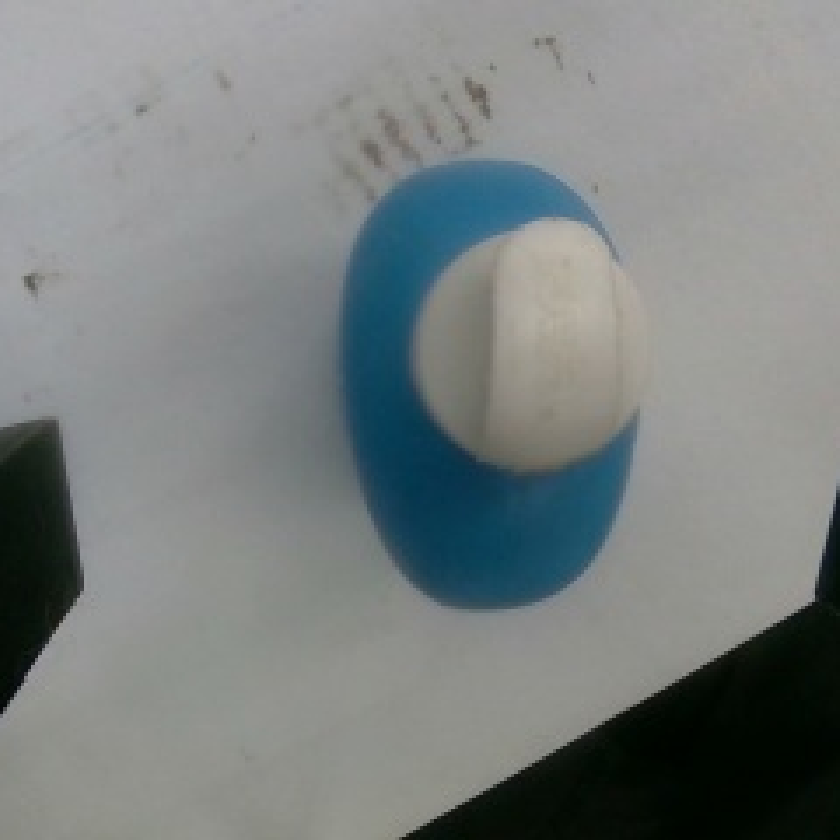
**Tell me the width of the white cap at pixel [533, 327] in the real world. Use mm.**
31 mm

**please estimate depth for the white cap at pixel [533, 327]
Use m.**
0.094 m

